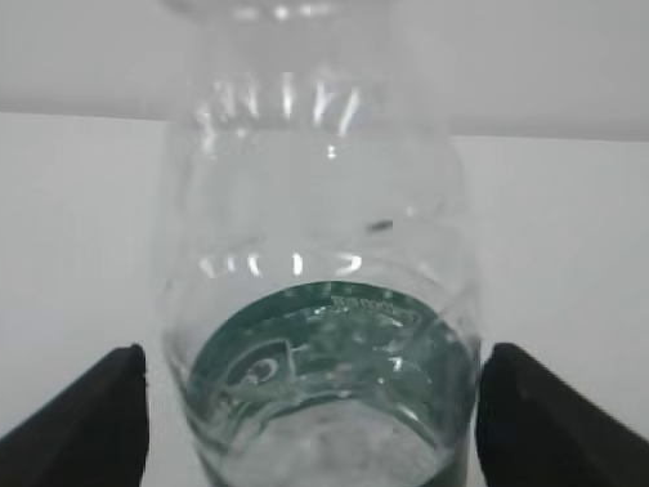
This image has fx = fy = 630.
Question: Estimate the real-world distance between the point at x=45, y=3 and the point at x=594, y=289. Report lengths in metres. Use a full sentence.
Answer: The vector from the point at x=45, y=3 to the point at x=594, y=289 has a length of 0.361m.

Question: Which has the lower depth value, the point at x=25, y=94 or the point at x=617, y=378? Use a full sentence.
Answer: Depth-wise, of the point at x=25, y=94 and the point at x=617, y=378, the nearer is the point at x=617, y=378.

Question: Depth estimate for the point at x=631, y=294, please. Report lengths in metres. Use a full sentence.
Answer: The point at x=631, y=294 lies at roughly 0.261m from the camera.

